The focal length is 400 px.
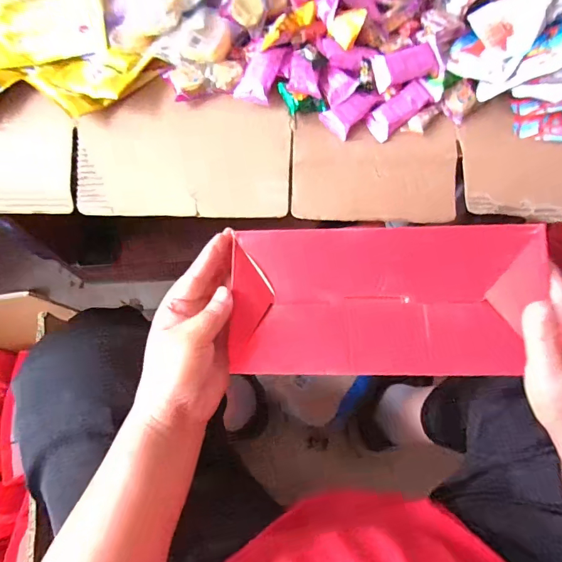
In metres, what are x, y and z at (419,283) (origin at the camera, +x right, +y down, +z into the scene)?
(0.121, 0.002, 0.349)

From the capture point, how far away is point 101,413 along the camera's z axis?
1.239 ft

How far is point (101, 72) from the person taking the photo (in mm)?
518

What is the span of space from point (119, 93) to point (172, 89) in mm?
68

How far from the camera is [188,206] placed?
52.7 centimetres

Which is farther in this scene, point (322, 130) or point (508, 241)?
point (322, 130)

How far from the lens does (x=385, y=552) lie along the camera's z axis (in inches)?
12.64

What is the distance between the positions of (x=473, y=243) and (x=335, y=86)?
0.965 ft

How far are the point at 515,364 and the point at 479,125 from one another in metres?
0.364

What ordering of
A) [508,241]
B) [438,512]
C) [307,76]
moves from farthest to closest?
[307,76] → [438,512] → [508,241]

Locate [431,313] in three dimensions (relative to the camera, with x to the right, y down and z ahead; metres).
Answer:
(0.130, 0.028, 0.345)

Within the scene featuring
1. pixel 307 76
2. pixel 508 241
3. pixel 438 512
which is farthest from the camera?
pixel 307 76

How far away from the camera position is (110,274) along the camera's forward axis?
858 mm

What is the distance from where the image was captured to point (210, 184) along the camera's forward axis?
1.753 ft

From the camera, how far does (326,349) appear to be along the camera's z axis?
339 millimetres

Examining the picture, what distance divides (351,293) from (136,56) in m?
0.435

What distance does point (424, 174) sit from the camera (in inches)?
20.92

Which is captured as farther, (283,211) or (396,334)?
(283,211)

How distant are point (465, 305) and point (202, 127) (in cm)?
39.9

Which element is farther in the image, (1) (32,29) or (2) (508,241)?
(1) (32,29)

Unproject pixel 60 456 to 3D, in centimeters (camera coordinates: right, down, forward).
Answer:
(-20.3, 16.1, 36.8)

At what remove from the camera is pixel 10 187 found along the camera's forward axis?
20.92 inches

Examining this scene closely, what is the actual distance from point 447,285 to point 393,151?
0.254 metres
